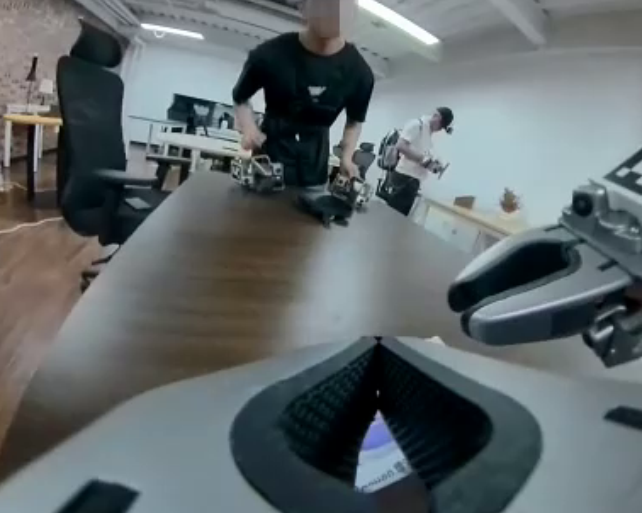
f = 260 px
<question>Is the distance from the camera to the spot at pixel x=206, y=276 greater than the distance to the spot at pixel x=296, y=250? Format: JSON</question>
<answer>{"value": false}</answer>
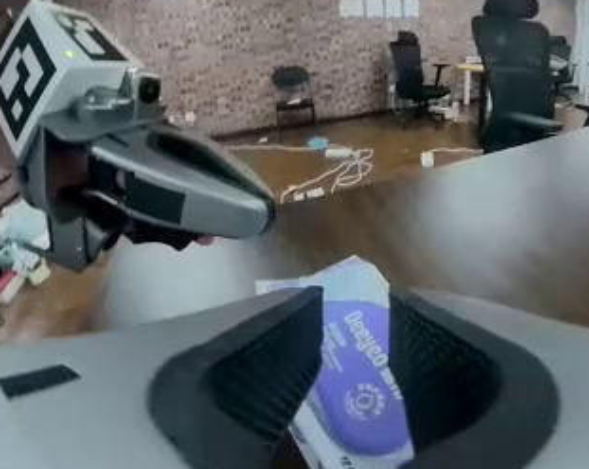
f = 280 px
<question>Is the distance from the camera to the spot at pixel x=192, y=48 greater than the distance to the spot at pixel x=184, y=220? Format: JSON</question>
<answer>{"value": true}</answer>
